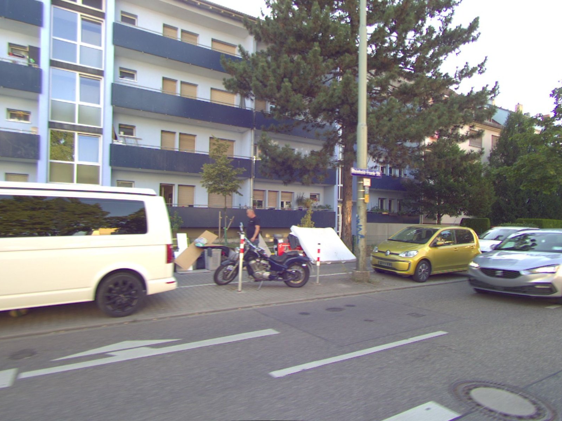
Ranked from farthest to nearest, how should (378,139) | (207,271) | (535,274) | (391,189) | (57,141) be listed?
(391,189), (57,141), (378,139), (207,271), (535,274)

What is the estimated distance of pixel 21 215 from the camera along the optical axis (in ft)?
15.6

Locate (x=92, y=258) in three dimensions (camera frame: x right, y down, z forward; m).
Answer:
(-2.88, 0.70, 5.18)

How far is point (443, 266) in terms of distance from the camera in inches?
391

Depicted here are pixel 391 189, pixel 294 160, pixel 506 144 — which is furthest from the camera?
pixel 506 144

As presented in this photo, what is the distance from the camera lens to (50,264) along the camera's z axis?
4833 millimetres

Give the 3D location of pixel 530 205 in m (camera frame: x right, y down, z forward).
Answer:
(19.69, -0.35, 28.00)

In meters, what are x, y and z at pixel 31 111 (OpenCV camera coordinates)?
(-11.21, -4.27, 15.21)

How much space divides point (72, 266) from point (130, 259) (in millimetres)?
818

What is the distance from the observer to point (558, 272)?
6927 mm

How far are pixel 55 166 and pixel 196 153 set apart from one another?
257 inches

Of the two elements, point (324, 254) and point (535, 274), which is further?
point (324, 254)

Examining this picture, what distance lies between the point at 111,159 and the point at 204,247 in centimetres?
875

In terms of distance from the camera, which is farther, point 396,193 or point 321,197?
point 396,193

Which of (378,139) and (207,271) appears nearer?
(207,271)

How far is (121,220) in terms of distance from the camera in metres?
5.44

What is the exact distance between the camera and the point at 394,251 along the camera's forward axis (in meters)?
9.53

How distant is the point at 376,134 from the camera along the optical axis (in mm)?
11613

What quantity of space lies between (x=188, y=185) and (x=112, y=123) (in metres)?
4.89

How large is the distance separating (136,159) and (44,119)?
13.1 feet

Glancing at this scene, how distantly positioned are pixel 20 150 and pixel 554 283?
1810 cm

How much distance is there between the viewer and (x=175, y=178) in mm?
18634

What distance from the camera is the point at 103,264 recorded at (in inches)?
207
